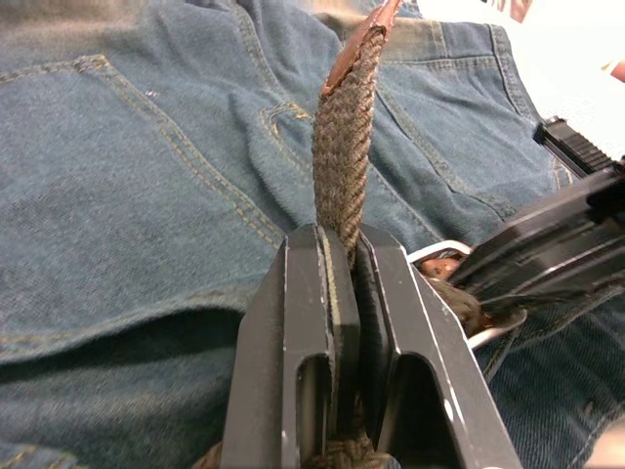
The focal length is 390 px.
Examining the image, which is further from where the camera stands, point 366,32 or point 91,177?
point 91,177

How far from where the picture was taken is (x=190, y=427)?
106 millimetres

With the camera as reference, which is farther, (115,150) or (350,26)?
(350,26)

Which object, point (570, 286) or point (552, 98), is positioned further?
point (552, 98)

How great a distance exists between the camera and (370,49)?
0.079 metres

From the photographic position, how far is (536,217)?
13.4 centimetres

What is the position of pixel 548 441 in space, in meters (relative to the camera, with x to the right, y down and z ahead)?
(0.091, 0.080, 0.143)

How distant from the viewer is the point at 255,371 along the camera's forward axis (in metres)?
0.056

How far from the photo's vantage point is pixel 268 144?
8.28 inches

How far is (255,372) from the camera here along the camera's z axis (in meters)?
0.056

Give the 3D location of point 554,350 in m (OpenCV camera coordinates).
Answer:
(0.107, 0.052, 0.166)

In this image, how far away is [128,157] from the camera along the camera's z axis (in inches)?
7.25

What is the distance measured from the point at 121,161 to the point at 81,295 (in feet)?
0.240

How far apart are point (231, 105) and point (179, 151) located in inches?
2.16

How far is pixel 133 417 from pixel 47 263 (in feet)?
0.234

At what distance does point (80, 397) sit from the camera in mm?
105

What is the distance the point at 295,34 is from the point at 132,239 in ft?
0.685
